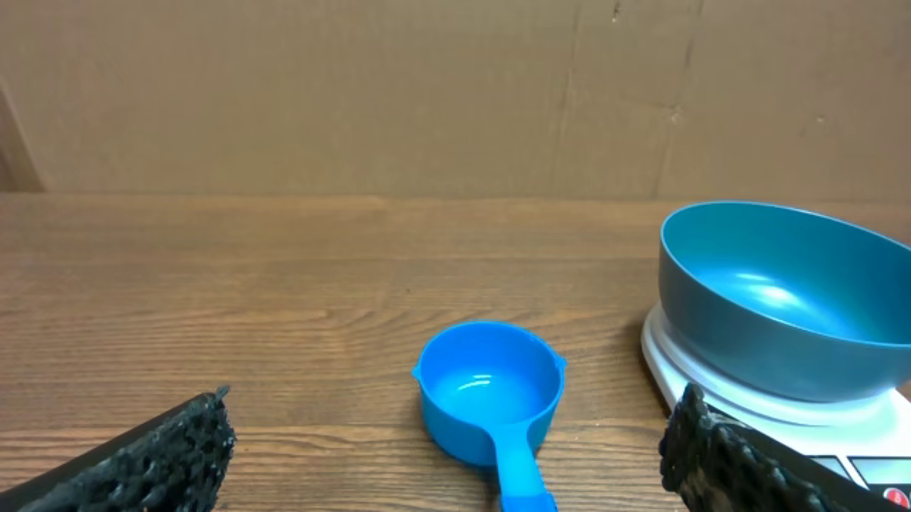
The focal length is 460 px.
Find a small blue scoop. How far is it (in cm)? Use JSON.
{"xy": [488, 370], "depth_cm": 31.9}
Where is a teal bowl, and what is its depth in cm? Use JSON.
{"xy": [786, 282], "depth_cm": 35.7}
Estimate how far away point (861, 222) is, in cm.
58.4
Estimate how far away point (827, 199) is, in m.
0.649
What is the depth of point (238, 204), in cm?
58.2
